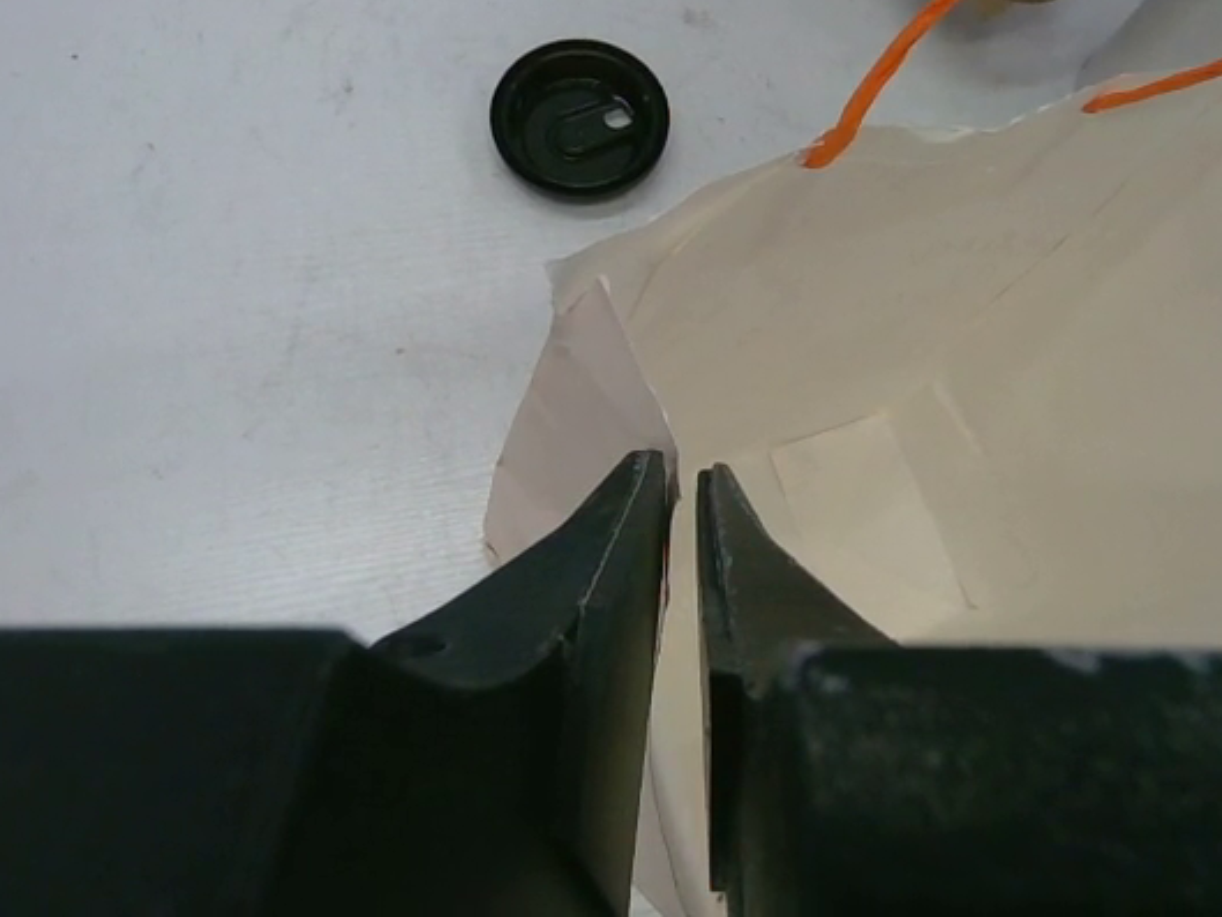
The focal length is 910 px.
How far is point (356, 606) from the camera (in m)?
0.39
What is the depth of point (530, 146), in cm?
46.7
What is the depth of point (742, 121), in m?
0.50
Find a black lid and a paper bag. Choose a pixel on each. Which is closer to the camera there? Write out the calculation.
Black lid: pixel (578, 114), depth ≈ 47.7 cm
Paper bag: pixel (969, 442), depth ≈ 39.9 cm
Compare the depths: 39.9 < 47.7
Closer: paper bag
